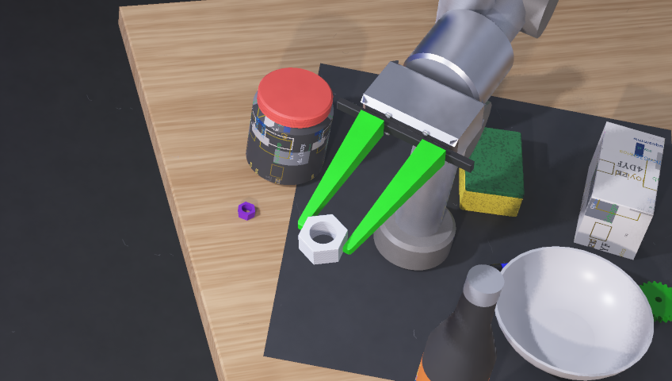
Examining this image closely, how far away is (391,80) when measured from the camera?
1.18 meters

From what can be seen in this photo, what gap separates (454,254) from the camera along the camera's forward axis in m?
1.50

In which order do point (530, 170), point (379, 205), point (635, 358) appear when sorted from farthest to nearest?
1. point (530, 170)
2. point (635, 358)
3. point (379, 205)

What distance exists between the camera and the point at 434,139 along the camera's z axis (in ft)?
3.78

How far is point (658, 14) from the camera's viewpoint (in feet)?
5.97

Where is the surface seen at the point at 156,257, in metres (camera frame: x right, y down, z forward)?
(-0.318, 0.119, 2.616)

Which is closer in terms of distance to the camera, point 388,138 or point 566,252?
point 566,252

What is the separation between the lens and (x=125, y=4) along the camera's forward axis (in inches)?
120.64

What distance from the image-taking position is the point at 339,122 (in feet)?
5.28

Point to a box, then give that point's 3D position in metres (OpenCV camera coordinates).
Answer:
[620,190], at (0.288, 0.000, 1.497)

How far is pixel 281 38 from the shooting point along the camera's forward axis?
5.544 ft

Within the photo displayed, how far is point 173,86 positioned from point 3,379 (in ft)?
3.15

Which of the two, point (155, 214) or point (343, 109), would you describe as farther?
point (155, 214)

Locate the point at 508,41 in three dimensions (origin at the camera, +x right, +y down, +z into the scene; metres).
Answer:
(0.140, -0.120, 1.198)

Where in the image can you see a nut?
(322,250)

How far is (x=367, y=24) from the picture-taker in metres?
1.73

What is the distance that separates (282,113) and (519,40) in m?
0.41

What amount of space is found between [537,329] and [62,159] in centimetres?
148.9

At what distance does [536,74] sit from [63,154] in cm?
127.9
